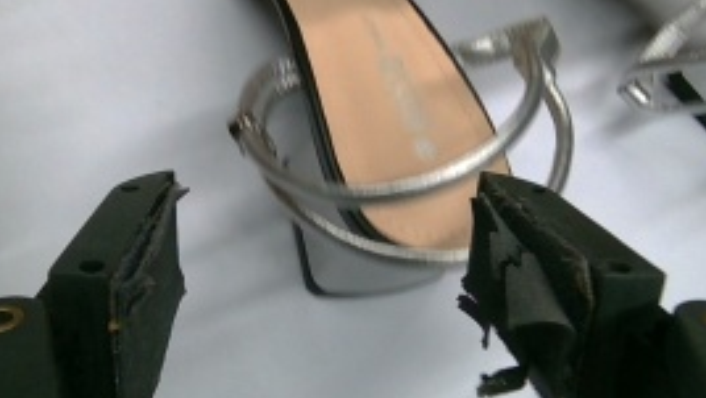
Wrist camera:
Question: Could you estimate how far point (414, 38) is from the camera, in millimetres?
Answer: Roughly 180 millimetres.

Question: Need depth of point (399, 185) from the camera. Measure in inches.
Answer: Roughly 5.7 inches.

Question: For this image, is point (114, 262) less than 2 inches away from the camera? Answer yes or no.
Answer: No.

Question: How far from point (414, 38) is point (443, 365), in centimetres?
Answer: Roughly 10.4 centimetres.

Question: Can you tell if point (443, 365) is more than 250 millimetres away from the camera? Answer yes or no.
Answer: No.

